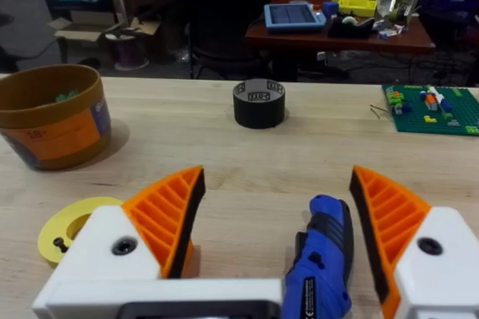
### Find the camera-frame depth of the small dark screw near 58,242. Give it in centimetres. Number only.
31.2

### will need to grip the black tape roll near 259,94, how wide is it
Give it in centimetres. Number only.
8.0

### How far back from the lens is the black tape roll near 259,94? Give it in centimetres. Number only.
53.2

